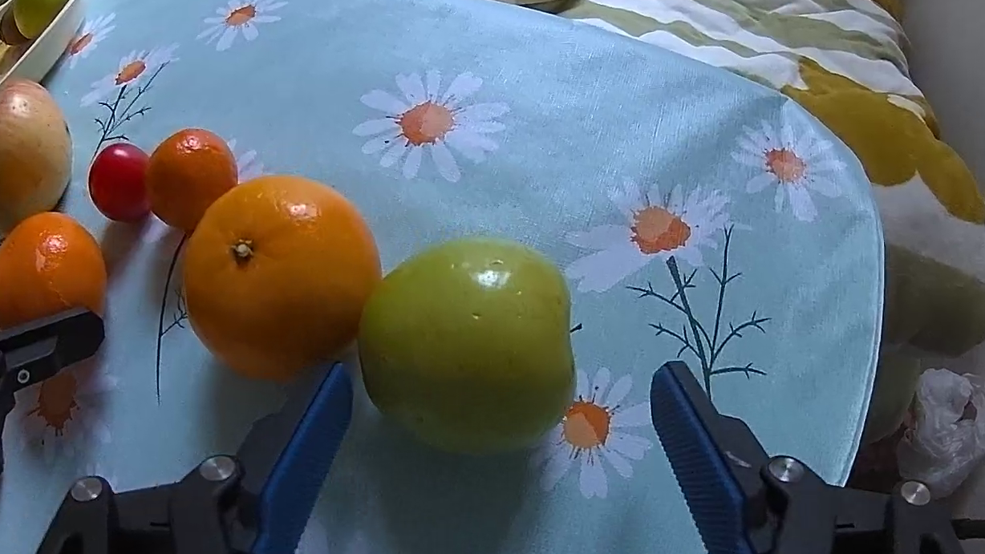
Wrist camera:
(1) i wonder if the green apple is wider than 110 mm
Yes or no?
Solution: No
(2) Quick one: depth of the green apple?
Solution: 100 mm
